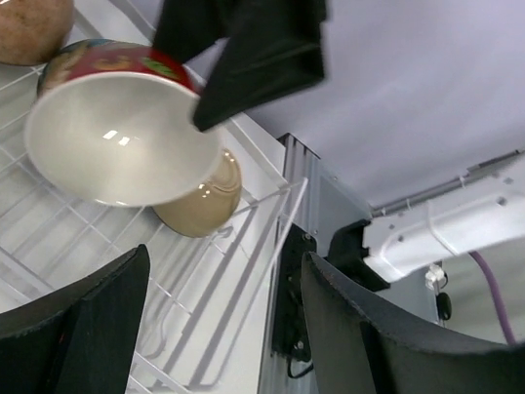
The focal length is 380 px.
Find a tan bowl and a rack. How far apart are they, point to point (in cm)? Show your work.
Tan bowl: at (196, 215), depth ≈ 38.0 cm
Rack: at (40, 239), depth ≈ 34.4 cm
Difference across the image ≈ 14.0 cm
Depth difference = 38.0 − 34.4 = 3.6 cm
Distance = √(difference across the image² + depth difference²) = √(14.0² + 3.6²) = 14.5 cm
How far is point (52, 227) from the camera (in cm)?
35.5
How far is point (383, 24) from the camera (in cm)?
51.7
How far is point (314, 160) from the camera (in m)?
0.74
